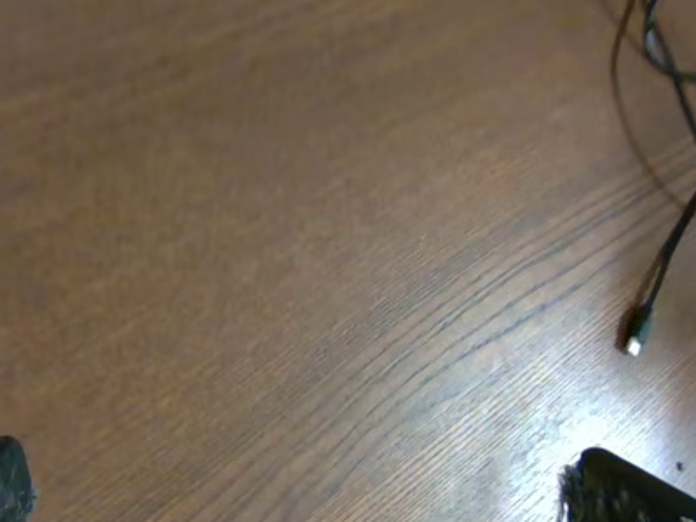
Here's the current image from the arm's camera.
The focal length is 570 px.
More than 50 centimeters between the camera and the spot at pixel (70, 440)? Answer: No.
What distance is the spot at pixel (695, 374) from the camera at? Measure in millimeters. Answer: 317 millimeters.
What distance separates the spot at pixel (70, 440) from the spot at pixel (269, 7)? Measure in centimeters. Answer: My estimate is 19.4 centimeters.
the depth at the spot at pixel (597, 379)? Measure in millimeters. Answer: 288 millimeters, roughly.
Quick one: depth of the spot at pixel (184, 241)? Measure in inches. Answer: Around 8.5 inches.
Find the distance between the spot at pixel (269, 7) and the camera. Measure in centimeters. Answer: I'd say 25.0 centimeters.
